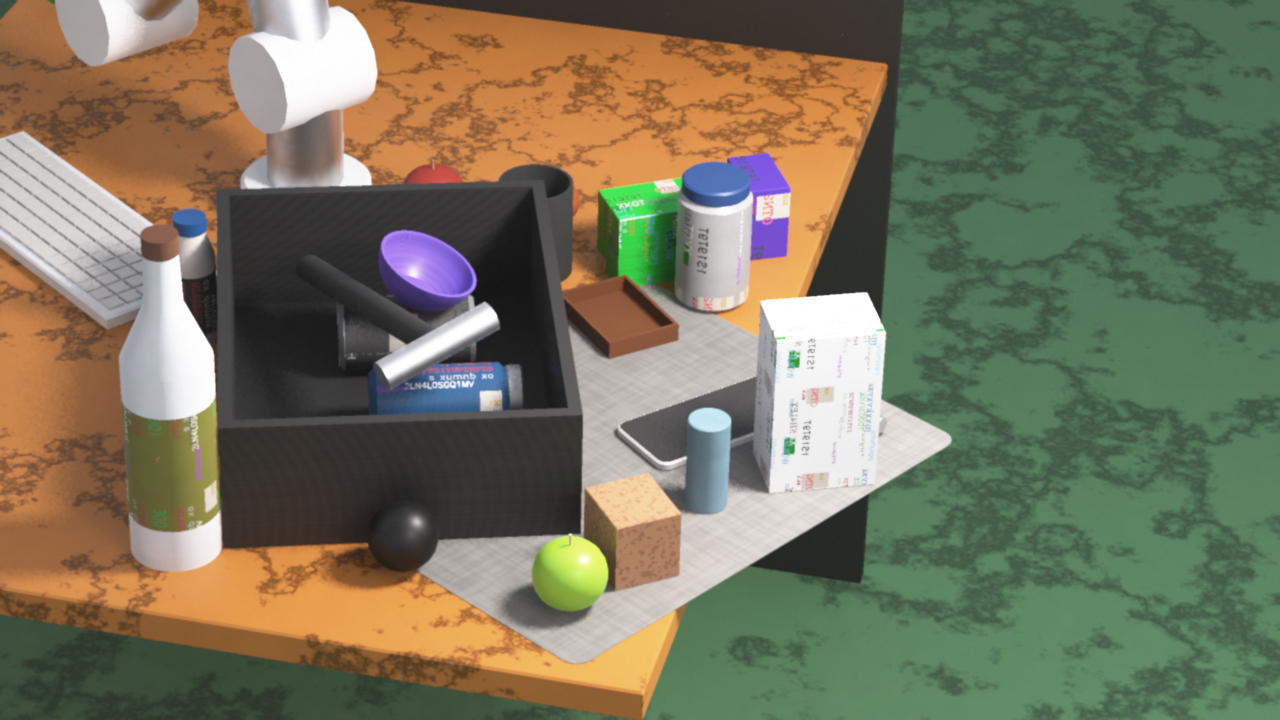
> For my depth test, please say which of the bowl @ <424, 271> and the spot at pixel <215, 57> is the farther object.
The spot at pixel <215, 57>.
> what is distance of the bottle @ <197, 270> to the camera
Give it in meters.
Approx. 3.14 meters.
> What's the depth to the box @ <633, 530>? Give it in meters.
Approx. 2.86 meters.
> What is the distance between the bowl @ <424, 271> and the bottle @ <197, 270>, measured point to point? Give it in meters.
Approx. 0.20 meters.
